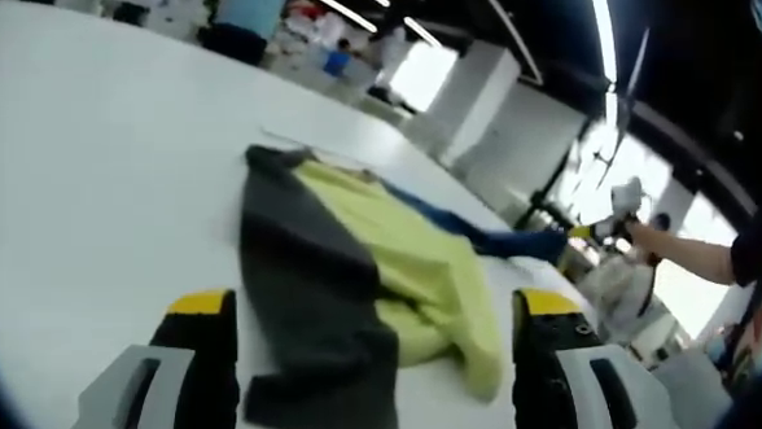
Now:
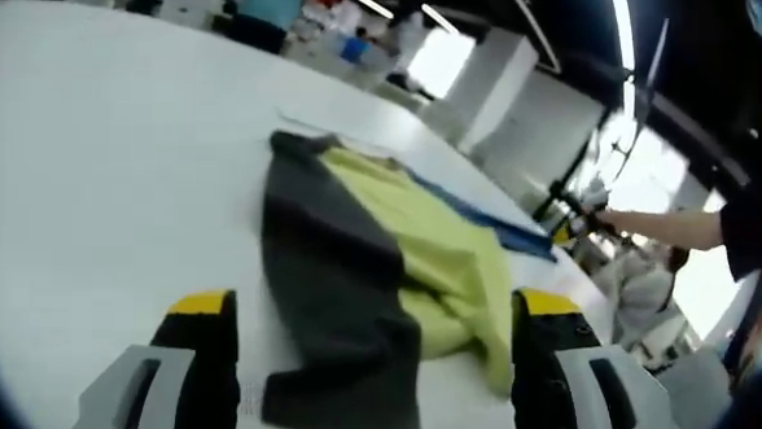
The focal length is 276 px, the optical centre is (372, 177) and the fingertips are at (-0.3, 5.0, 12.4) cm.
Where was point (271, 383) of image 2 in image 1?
[254, 387]
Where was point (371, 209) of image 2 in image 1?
[345, 222]
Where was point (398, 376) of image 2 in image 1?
[377, 383]
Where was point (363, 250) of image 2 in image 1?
[338, 263]
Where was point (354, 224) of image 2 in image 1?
[329, 238]
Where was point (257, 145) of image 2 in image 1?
[233, 160]
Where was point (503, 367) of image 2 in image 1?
[482, 372]
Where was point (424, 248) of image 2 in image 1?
[398, 259]
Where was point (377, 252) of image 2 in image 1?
[352, 264]
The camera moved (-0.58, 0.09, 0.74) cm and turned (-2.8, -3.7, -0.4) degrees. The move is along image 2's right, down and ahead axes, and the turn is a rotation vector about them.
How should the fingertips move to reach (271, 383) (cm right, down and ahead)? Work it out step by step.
Match in image 1: (254, 387)
Lens distortion: too large to triangulate
Estimated depth ≈ 10.0 cm
Right of the camera ≈ -5.0 cm
Down from the camera ≈ 10.1 cm
From the fingertips = (right, down, depth) - fingertips = (-5.0, 10.1, 10.0) - (-0.3, 5.0, 12.4) = (-4.7, 5.1, -2.4) cm
Between the fingers? no
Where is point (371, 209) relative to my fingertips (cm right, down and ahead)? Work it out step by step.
Match in image 1: (345, 222)
Lens distortion: small
With the camera's turn undone = (345, 222) rotated by (2.8, 3.7, 0.4) degrees = (363, 208)
Parallax in x = 363 - 371 = -8 px, too small to triangulate
Estimated depth ≈ 29.7 cm
Right of the camera = (x - centre x) · depth / focal length = (371 - 372) · 29.7 / 276 = -0.1 cm
Down from the camera = (y - centre y) · depth / focal length = (209 - 177) · 29.7 / 276 = 3.4 cm
From the fingertips = (right, down, depth) - fingertips = (-0.1, 3.4, 29.7) - (-0.3, 5.0, 12.4) = (0.2, -1.6, 17.3) cm
Between the fingers? no
